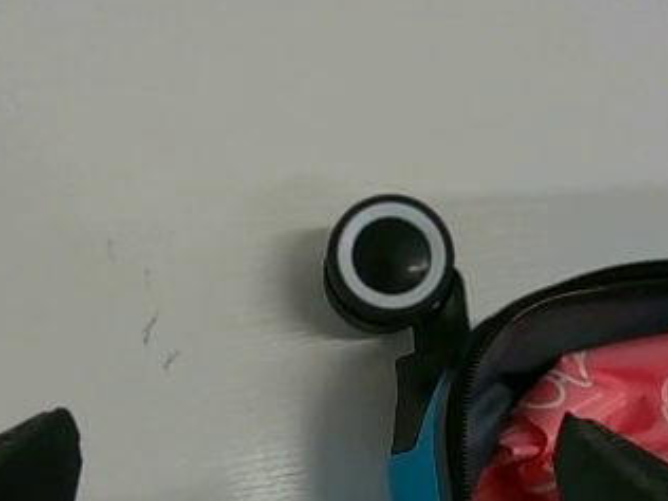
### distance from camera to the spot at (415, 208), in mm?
356 millimeters or so.

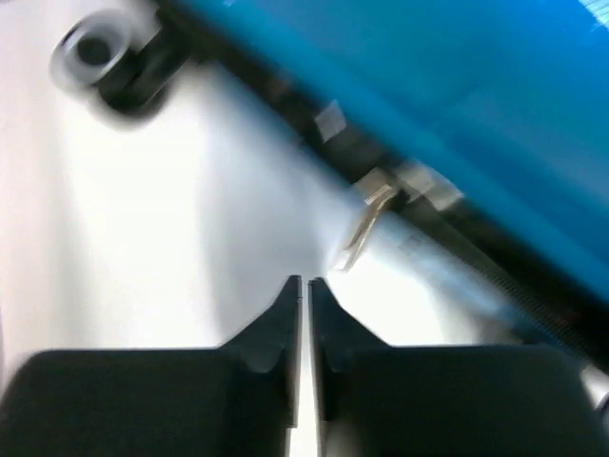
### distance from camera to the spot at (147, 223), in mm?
272 millimeters or so.

